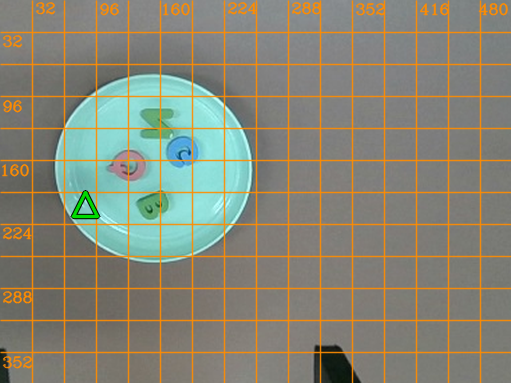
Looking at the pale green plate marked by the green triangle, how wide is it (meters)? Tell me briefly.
The pale green plate marked by the green triangle is roughly 0.199 metres across.
